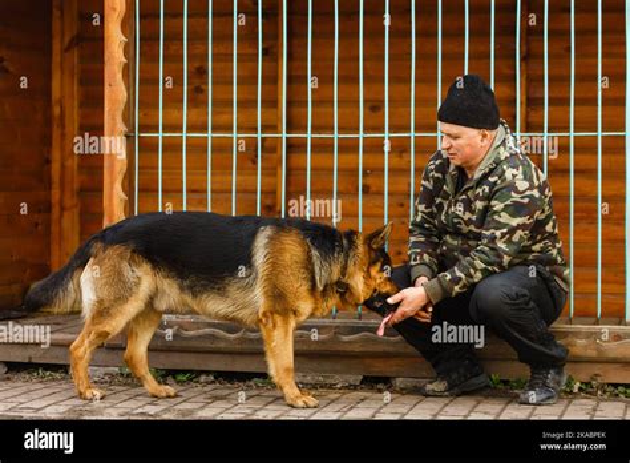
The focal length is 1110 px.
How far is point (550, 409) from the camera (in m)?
6.113
